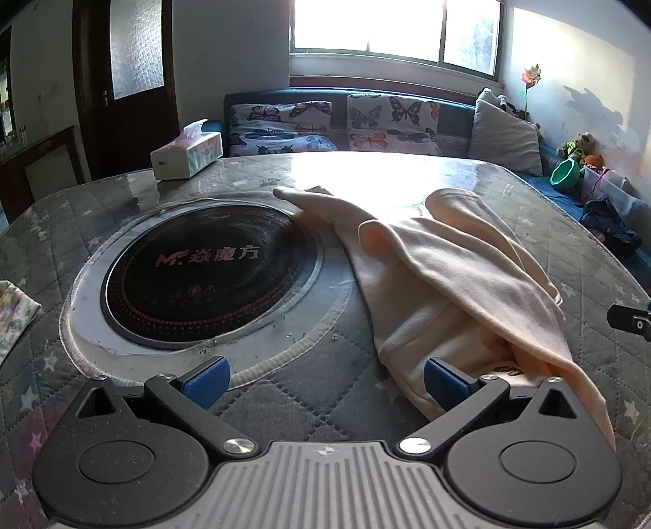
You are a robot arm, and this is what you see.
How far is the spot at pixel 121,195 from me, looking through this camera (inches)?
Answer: roughly 16.8 inches
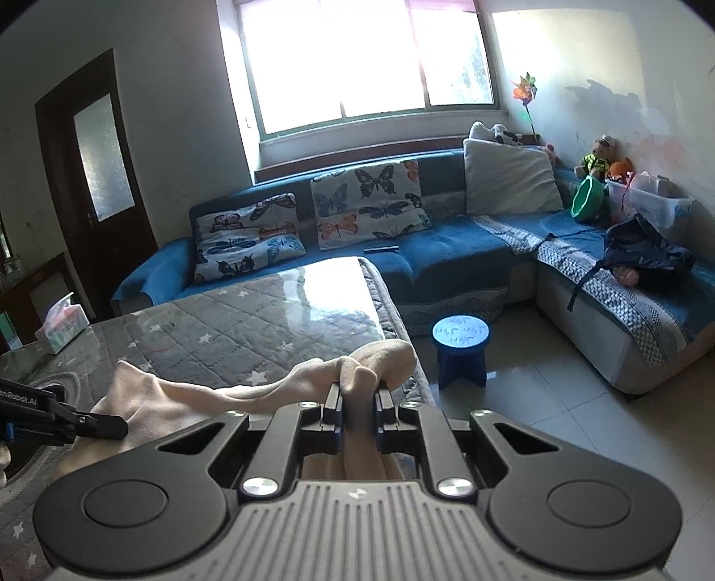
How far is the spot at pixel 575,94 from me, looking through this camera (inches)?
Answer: roughly 55.7 inches
